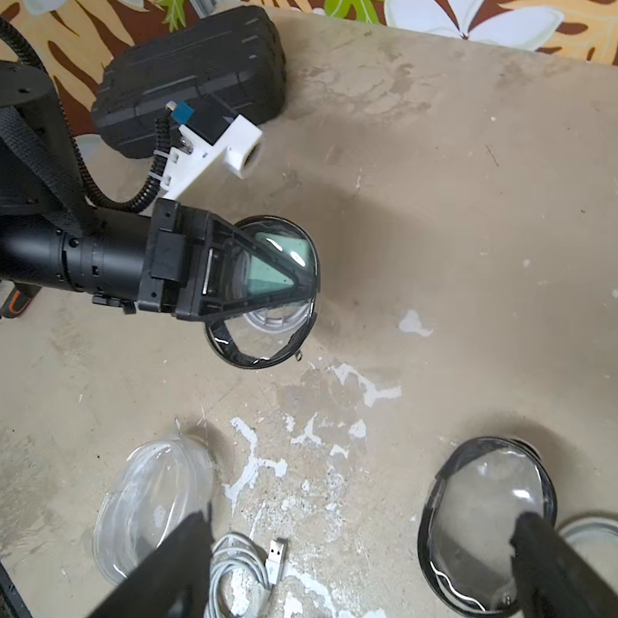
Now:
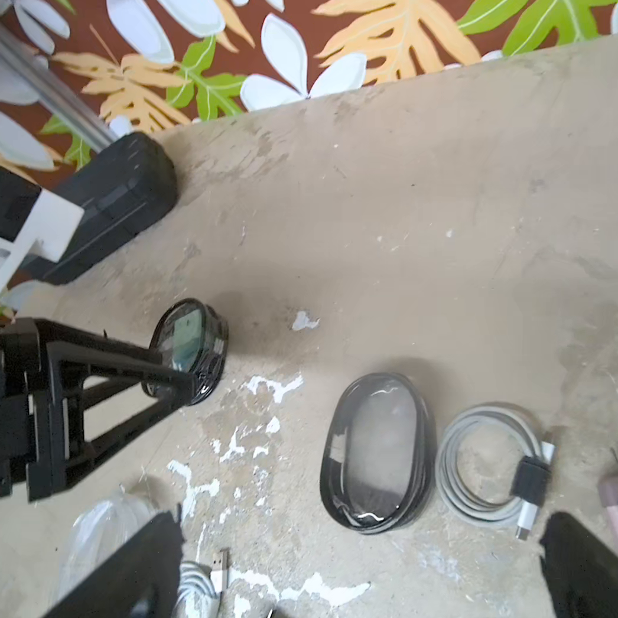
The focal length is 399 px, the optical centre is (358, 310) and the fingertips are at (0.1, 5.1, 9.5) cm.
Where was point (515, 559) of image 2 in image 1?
out of view
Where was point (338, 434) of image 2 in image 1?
[442, 479]
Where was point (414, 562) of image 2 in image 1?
out of view
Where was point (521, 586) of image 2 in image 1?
out of view
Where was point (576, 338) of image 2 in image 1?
out of view
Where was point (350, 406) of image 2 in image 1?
[464, 457]
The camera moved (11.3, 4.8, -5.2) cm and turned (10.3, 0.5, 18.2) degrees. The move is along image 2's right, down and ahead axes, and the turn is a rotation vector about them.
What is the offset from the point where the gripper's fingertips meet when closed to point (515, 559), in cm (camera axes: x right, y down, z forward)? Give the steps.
In image 1: out of view, so can't triangulate
Depth ≈ 25.1 cm
Right of the camera ≈ 9.9 cm
Down from the camera ≈ 14.7 cm
Offset = (right, down, depth) - fingertips = (9.9, 14.7, 25.1) - (0.1, 5.1, 9.5) = (9.8, 9.6, 15.6) cm
If I closed now, would that point be between the fingertips? no
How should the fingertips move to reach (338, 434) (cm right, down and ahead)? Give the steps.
In image 1: (442, 479)
Lens distortion: small
Without the rotation = (442, 479) rotated by (-10.3, -0.5, -18.2) degrees = (511, 531)
Shift in x = 511 - 338 = 173 px
Pixels from centre = 511 - 358 = 153 px
Depth = (focal length · move right - pixels from centre · move ahead) / shift = (399 · 11.3 - 153 · (-5.2)) / 173 = (4508.7 - (-795.6)) / 173 = 5304.3 / 173 = 30.7 cm
Right of the camera ≈ -1.5 cm
Down from the camera ≈ 8.9 cm
Offset = (right, down, depth) - fingertips = (-1.5, 8.9, 30.7) - (0.1, 5.1, 9.5) = (-1.6, 3.8, 21.2) cm
If I closed now, would that point be between the fingertips? no
